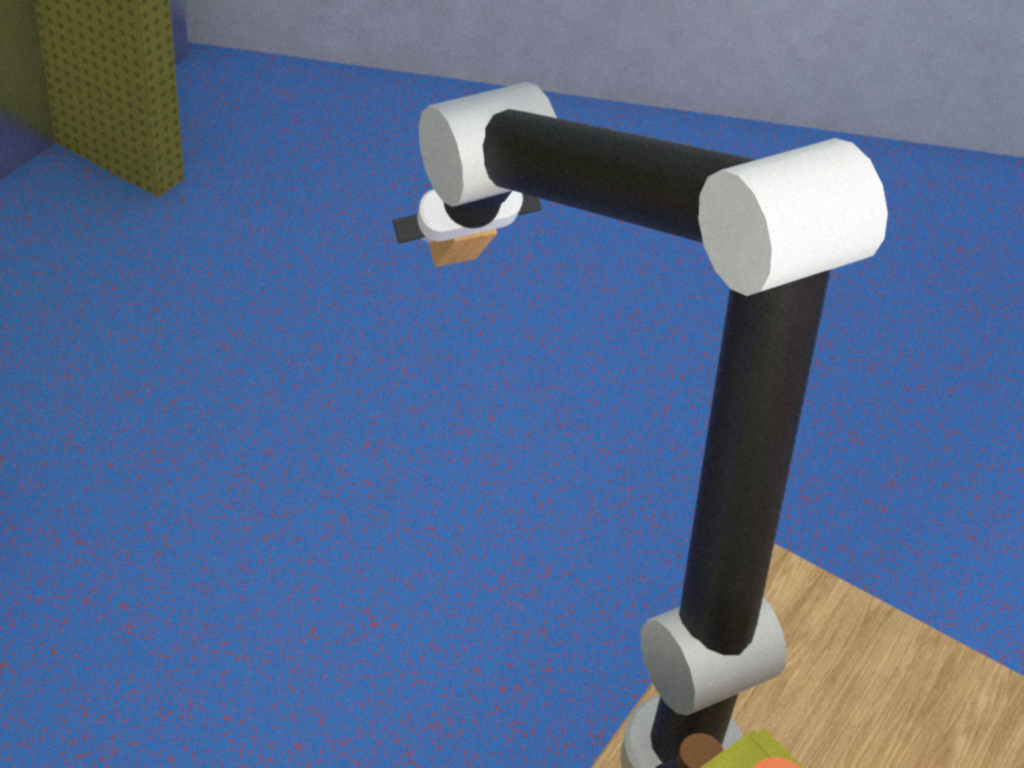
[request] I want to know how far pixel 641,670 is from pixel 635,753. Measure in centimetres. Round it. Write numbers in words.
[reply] one hundred twenty-two centimetres
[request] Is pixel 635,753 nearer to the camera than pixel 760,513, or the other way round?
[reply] pixel 760,513
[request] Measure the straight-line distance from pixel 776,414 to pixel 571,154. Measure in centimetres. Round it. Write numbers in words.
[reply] twenty-two centimetres
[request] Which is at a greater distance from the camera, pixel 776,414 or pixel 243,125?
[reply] pixel 243,125
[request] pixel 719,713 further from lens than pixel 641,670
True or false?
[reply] false
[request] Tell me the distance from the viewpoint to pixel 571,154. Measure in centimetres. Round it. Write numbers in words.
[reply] one hundred six centimetres
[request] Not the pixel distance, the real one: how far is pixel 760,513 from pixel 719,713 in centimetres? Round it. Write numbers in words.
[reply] twenty-two centimetres
